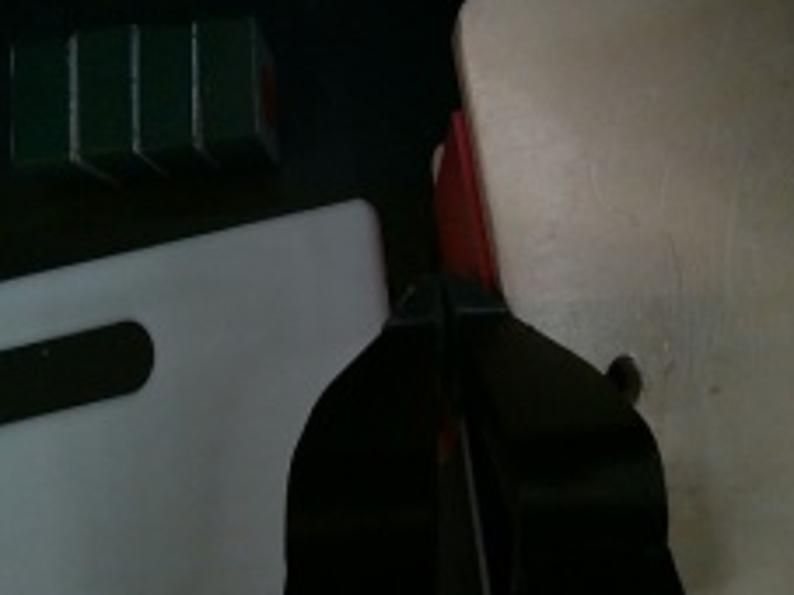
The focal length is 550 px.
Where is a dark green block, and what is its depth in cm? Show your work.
Position in the image: (236, 61)
Opposite edges: (201, 92), (268, 89)
Size in the image = sqrt((268 - 201)^2 + (92 - 89)^2) = 67 px
Physical size: about 2.4 cm
Depth = focal length * physical size / size in the image = 550 * 2.4 / 67 = 19.7 cm
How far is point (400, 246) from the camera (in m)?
0.237
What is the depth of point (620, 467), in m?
0.072
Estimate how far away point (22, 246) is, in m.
0.232
